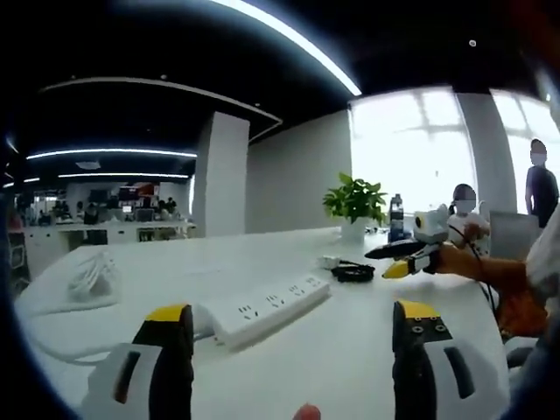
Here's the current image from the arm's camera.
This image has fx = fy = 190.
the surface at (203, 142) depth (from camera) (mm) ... 2922
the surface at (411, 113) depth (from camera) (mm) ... 1740
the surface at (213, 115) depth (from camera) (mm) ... 2697
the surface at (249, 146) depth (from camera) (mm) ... 4131
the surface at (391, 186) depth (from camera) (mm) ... 2059
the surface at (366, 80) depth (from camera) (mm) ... 1884
